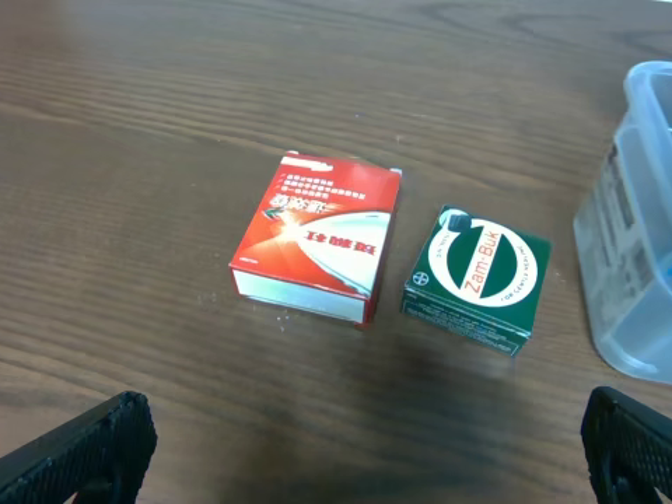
[INFO] nearest pick (point x=69, y=262, point x=217, y=150): Point x=69, y=262
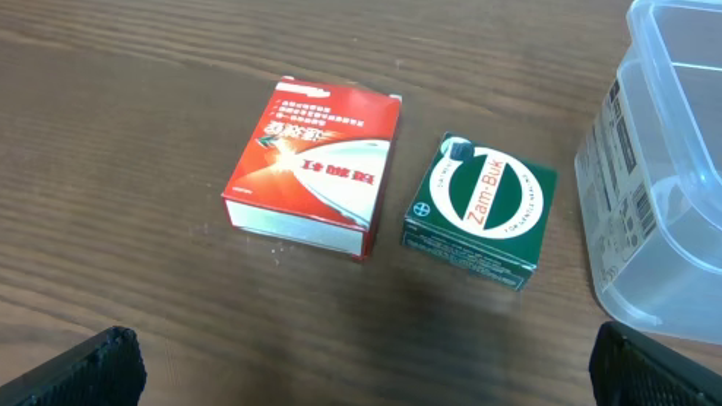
[INFO] nearest pick (point x=557, y=212, point x=598, y=247): Point x=598, y=247
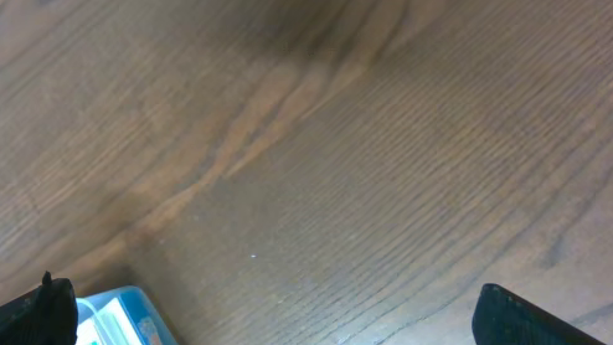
[INFO] nearest pick (point x=17, y=226, point x=318, y=237): Point x=318, y=237
